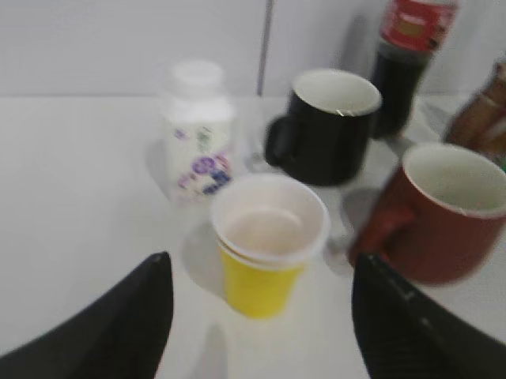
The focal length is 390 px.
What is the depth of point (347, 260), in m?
0.317
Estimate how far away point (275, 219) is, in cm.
26.8
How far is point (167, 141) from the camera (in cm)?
30.4
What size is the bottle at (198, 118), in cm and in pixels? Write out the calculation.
Actual span ≈ 11.3 cm
Edges: (193, 61), (206, 196)
Apparent span = √((206 - 193)² + (196 - 61)²) = 136 px
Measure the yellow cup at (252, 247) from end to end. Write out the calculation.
Actual span ≈ 9.0 cm
Edges: (225, 290), (296, 181)
Apparent span = √((296 - 225)² + (290 - 181)²) = 130 px
